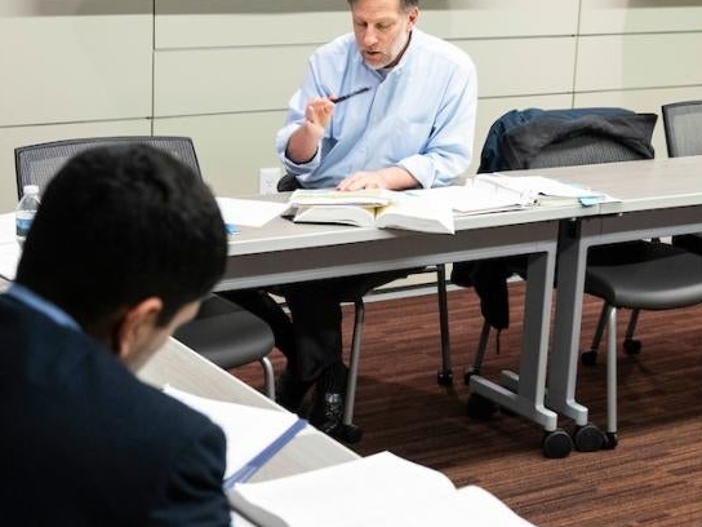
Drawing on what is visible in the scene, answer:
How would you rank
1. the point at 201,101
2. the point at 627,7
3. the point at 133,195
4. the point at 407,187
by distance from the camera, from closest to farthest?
the point at 133,195 < the point at 407,187 < the point at 201,101 < the point at 627,7

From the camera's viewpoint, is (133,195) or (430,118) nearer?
(133,195)

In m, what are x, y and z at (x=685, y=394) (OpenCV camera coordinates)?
(1.12, 0.44, 4.66)

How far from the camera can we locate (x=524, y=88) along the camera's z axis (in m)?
5.74

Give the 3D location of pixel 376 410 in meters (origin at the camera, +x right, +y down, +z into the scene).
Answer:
(0.08, 0.47, 4.39)

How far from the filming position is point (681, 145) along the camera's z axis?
4814mm

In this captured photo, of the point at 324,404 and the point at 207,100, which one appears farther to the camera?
the point at 207,100

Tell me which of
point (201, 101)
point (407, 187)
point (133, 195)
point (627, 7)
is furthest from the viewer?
point (627, 7)

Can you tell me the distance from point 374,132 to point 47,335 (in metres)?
3.03

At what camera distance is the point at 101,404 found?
3.77ft

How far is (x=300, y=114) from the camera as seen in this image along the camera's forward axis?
4.20 meters

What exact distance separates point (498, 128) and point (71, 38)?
152cm

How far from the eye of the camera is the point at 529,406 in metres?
4.14

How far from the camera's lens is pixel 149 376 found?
2375mm

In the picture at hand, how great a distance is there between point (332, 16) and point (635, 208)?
69.2 inches

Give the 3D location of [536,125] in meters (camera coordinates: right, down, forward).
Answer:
(0.59, -0.44, 4.41)

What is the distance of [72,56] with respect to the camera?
15.3 feet

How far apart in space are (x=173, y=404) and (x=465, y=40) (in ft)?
14.7

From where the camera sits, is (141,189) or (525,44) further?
(525,44)

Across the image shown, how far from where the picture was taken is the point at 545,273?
400 cm

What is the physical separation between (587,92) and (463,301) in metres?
1.11

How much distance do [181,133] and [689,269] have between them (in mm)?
1869

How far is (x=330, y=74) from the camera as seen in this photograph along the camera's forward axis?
422 cm
